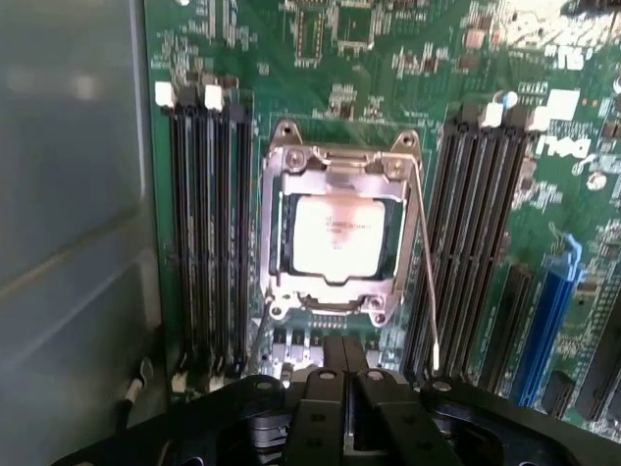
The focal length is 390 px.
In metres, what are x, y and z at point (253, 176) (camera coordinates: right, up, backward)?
(-0.027, 0.027, -0.183)

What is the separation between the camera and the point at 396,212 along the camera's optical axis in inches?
7.25

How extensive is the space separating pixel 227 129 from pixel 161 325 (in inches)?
4.55

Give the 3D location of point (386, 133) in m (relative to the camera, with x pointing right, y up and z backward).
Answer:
(0.035, 0.045, -0.177)

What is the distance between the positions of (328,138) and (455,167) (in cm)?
6.0

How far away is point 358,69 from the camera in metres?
0.168

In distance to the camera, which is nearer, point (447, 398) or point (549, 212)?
point (447, 398)

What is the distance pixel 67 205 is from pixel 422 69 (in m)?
0.149

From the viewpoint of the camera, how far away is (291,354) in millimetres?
214

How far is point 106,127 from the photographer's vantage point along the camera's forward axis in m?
0.146

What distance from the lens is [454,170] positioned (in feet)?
0.587

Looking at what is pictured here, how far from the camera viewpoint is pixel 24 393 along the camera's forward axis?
11.4 centimetres

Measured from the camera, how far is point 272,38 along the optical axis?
0.165 m

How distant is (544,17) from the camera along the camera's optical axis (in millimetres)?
160

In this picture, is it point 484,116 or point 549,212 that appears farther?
point 549,212

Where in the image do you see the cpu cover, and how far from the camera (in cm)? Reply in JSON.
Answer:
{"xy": [340, 174], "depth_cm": 17.7}
